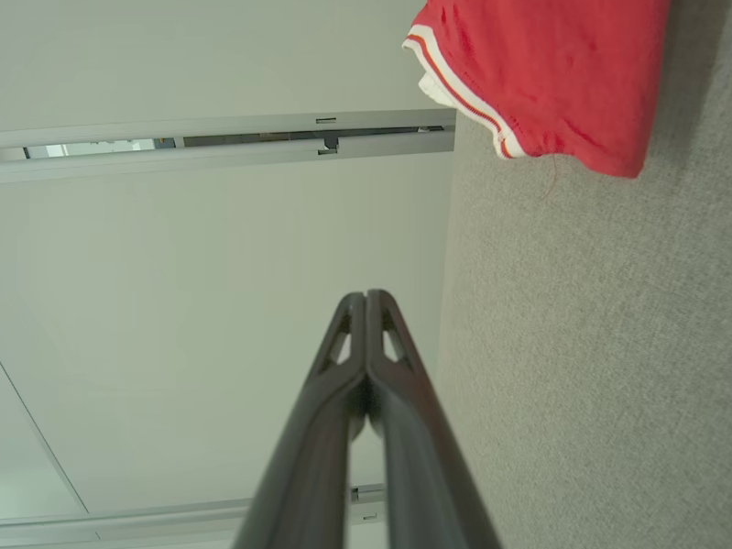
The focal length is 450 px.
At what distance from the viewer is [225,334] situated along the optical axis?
1.010 m

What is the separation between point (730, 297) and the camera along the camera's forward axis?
0.155m

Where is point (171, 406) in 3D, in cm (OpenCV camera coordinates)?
(-48.4, 32.9, 110.8)

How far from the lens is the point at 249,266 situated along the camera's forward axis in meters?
0.927

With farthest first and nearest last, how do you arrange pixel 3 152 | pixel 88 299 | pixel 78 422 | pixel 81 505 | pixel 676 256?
pixel 81 505 > pixel 78 422 > pixel 88 299 > pixel 3 152 > pixel 676 256

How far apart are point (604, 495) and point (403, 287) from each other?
74.7 cm

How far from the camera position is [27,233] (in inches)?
33.17

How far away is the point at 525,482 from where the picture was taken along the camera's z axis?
32.2cm

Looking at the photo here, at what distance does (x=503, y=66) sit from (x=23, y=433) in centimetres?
141.2

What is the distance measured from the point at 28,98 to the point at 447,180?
742 millimetres

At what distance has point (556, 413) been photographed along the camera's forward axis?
0.888 ft

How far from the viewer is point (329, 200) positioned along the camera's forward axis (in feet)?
2.847

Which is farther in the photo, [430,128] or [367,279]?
[367,279]

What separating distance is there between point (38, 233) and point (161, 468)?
0.723m

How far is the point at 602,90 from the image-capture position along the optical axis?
16.0 centimetres

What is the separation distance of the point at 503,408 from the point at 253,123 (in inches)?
25.15

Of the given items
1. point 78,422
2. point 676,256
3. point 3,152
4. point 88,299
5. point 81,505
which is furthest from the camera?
point 81,505

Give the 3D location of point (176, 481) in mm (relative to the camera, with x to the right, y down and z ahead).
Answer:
(-532, 581, 1247)

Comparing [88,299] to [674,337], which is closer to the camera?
[674,337]

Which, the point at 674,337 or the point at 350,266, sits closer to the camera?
the point at 674,337

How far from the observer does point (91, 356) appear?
1010 millimetres

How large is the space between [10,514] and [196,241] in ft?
3.760

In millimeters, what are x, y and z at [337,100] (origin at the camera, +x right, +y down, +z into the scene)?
(-50, -300, 772)
